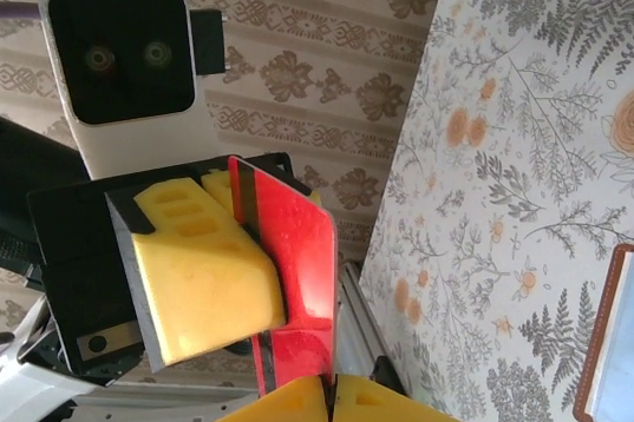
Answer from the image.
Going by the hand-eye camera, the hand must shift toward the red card up.
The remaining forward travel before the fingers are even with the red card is 1.4 cm.
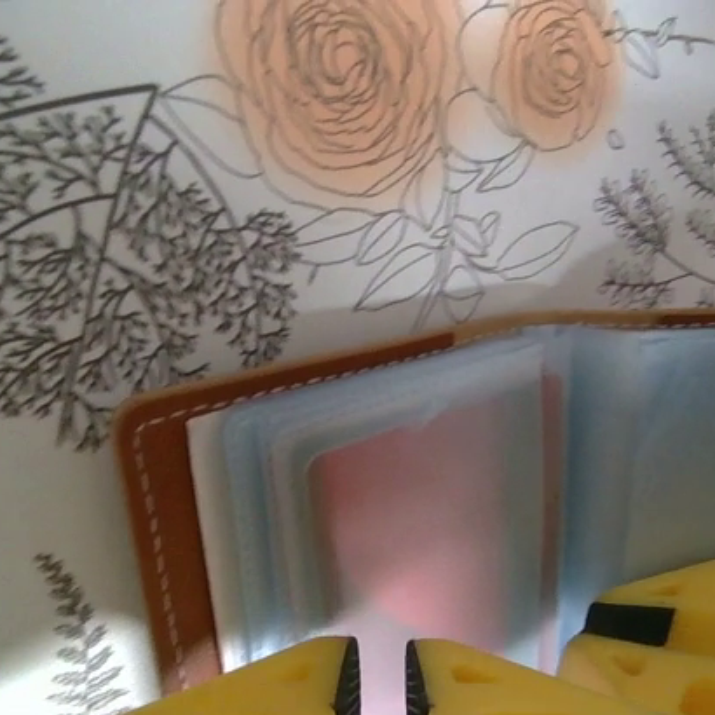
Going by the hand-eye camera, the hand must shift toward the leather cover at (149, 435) up.
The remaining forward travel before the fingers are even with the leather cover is 1.2 cm.
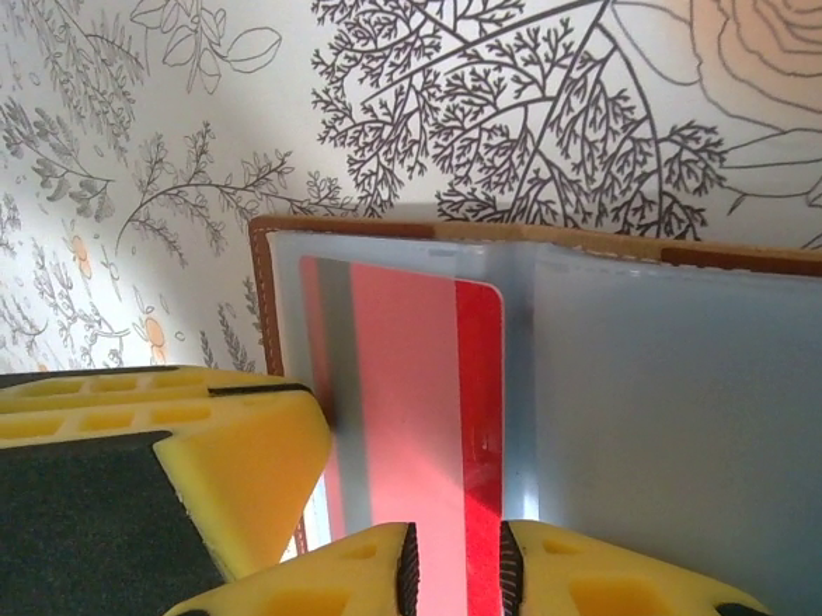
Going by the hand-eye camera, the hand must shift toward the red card up.
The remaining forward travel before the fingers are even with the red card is 2.4 cm.
